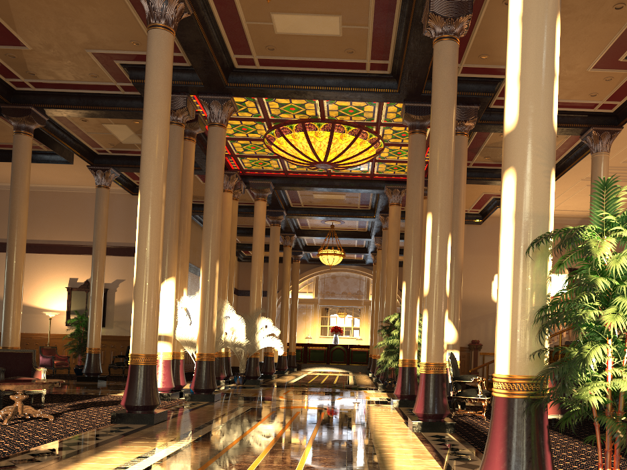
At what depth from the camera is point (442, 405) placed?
7395 mm

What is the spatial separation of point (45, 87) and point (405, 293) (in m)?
8.45

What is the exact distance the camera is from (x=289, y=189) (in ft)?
60.1

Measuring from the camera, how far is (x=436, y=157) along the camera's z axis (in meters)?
8.12

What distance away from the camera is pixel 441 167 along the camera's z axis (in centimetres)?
805

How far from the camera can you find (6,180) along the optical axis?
2062cm

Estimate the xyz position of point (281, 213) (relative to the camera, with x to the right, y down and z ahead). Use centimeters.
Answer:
(-109, -69, 2080)

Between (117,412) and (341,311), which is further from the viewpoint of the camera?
(341,311)

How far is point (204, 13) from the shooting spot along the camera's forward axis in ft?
32.0

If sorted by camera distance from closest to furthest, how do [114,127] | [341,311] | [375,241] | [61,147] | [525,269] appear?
[525,269] → [114,127] → [61,147] → [375,241] → [341,311]

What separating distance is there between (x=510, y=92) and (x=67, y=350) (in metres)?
18.1

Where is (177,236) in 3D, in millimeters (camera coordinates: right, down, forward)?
(-2639, 52, 11778)

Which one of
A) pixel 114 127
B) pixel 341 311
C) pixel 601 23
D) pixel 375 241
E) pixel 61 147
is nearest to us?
pixel 601 23

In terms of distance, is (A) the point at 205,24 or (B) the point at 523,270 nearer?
(B) the point at 523,270

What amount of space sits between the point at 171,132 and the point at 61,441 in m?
7.22

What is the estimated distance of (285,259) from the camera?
81.2 feet

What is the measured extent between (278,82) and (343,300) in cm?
2244

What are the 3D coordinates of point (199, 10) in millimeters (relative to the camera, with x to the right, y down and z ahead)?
(-1718, -3289, 9579)

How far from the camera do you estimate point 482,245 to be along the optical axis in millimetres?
21978

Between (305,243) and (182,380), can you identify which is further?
(305,243)

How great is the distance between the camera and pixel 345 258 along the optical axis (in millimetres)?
32577

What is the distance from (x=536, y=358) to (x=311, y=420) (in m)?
5.38

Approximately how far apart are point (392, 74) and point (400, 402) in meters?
6.10
